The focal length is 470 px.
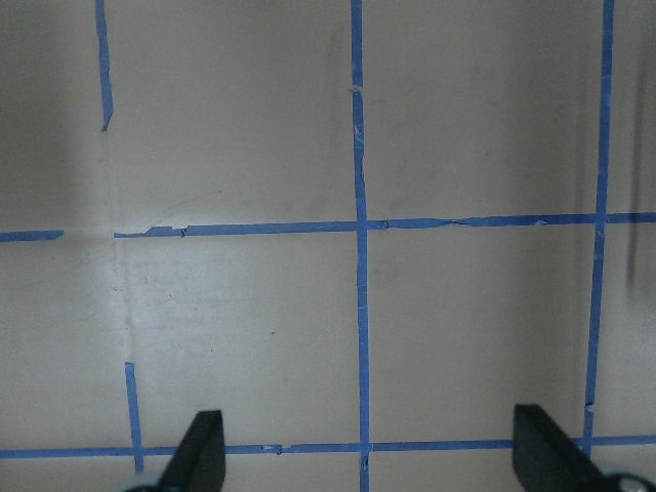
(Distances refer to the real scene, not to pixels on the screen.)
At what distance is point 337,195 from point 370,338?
0.504ft

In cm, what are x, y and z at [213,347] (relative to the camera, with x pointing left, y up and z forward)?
(12.6, -11.1, 49.8)

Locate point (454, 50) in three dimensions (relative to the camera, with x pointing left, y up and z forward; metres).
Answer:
(-0.116, 0.184, 0.453)

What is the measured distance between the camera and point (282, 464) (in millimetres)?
518

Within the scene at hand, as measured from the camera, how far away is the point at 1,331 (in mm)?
498

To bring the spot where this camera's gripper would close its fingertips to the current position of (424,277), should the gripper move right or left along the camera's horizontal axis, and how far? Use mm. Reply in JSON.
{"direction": "right", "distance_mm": 82}

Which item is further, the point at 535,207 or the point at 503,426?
the point at 503,426

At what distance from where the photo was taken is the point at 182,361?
0.501 meters

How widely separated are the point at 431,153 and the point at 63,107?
36.5 centimetres

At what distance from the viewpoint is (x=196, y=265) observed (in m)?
0.486

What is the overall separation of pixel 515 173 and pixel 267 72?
263 millimetres

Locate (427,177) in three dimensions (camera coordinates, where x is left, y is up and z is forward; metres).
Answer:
(-0.093, 0.065, 0.471)

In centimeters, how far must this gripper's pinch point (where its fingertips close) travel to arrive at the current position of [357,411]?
36.9

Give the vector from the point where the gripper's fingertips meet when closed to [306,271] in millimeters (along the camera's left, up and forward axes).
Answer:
(38, 31, 326)

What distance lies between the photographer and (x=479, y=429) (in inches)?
20.08

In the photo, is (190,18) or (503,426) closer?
(190,18)

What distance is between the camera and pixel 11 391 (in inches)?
19.98

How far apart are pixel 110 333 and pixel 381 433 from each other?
307 millimetres

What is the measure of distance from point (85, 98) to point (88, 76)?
22mm

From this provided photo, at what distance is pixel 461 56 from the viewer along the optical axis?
1.490 ft

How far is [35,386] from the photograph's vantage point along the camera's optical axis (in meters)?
0.506

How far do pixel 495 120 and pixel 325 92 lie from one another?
6.62 inches

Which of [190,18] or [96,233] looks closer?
[190,18]

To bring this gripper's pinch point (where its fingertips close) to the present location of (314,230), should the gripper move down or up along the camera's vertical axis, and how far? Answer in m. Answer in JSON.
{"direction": "up", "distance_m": 0.073}

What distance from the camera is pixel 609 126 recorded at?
46.2 centimetres
